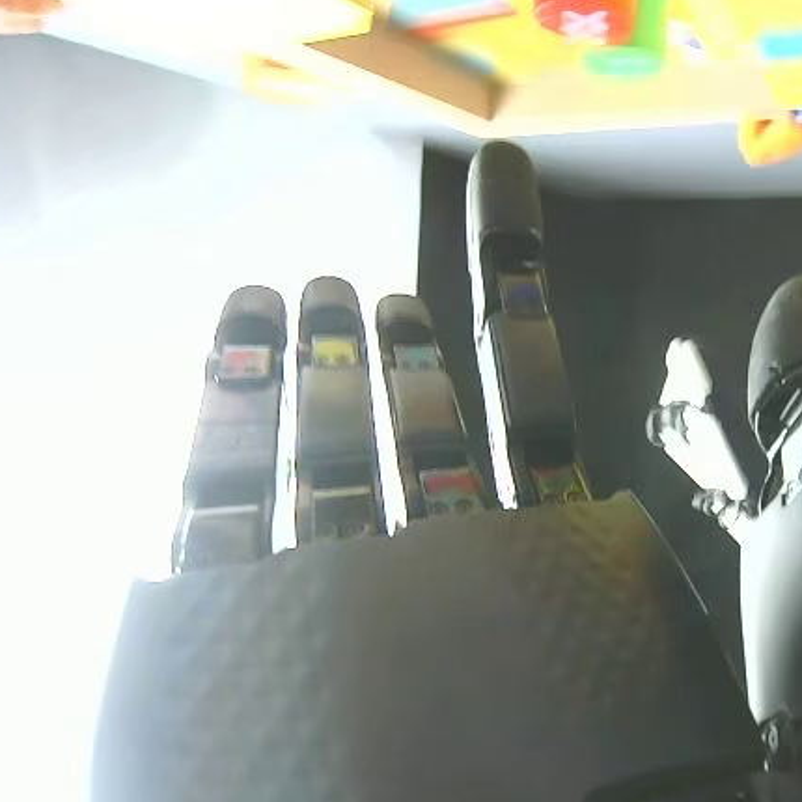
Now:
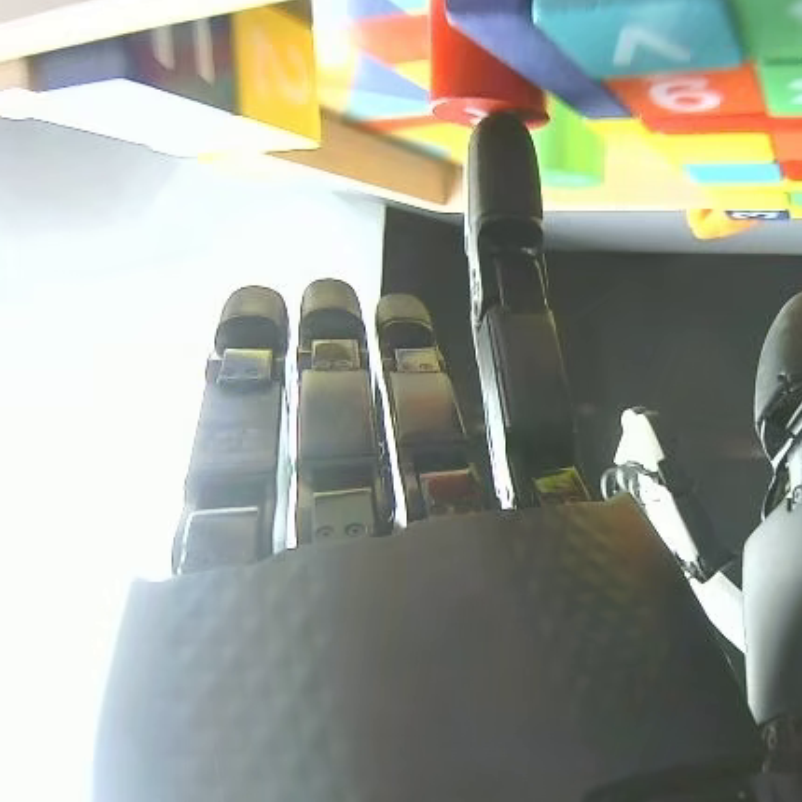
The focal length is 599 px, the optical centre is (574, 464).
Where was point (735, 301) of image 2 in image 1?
[782, 243]
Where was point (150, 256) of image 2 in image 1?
[194, 191]
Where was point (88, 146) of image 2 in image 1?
[131, 75]
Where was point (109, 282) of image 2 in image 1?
[155, 217]
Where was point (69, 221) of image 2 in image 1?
[115, 153]
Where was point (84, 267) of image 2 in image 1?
[131, 201]
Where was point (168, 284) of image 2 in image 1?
[213, 220]
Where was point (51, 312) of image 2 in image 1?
[100, 247]
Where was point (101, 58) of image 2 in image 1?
out of view
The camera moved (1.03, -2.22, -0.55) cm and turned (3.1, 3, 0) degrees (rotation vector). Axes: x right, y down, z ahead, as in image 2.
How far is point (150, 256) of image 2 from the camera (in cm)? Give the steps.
In image 1: (194, 191)
Lens distortion: too large to triangulate
Depth ~ 37.6 cm
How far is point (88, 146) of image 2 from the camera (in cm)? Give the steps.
In image 1: (131, 75)
Lens distortion: too large to triangulate
Depth ~ 32.9 cm
